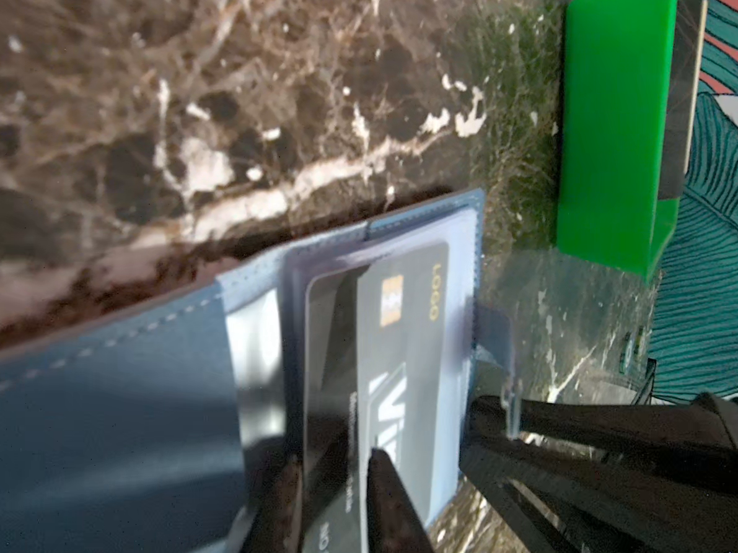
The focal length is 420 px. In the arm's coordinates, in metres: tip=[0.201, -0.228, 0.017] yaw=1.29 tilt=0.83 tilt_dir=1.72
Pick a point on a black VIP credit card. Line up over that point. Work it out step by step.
Black VIP credit card: at (396, 327)
Where the gripper would land: (325, 475)
Offset right in the image: about 0.025 m
Offset up in the image: about 0.026 m
Image right, in the arm's axes = (cos(yaw), sin(yaw)) = (cos(1.29), sin(1.29)) = (0.277, 0.961)
Image up, in the arm's axes = (-sin(yaw), cos(yaw)) = (-0.961, 0.277)
Move = offset right * image right + offset up * image up = 0.025 * (0.277, 0.961) + 0.026 * (-0.961, 0.277) = (-0.018, 0.031) m
New position = tip + move = (0.201, -0.228) + (-0.018, 0.031) = (0.183, -0.197) m
Distance to move = sqrt((-0.018)^2 + 0.031^2) = 0.036 m
Lined up before moving (within 0.02 m)? 0.036 >= 0.02, so no
